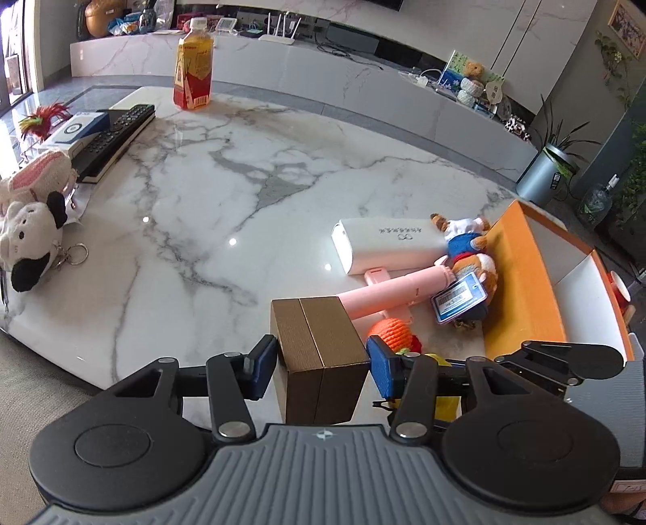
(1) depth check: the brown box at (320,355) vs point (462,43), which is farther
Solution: point (462,43)
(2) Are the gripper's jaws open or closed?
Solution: The gripper's jaws are open, with a gap between them.
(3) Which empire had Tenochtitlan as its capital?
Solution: The Aztec Empire
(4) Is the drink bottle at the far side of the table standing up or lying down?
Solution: Standing upright
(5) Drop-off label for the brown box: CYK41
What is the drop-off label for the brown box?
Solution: The drop-off label for the brown box is CYK41.
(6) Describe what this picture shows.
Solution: A black two-jawed gripper is in front of a white marble-patterned table holding a brown box, an orange box, small plush toys, a bottle and a remote control.
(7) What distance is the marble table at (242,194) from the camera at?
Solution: 14.5 inches
